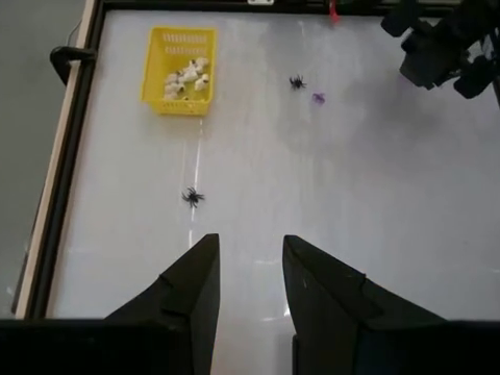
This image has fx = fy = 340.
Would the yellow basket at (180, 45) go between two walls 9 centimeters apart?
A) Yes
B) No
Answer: B
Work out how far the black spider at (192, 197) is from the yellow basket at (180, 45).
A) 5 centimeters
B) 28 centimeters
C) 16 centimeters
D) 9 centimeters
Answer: B
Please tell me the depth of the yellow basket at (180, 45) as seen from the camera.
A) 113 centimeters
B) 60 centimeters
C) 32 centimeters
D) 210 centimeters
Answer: B
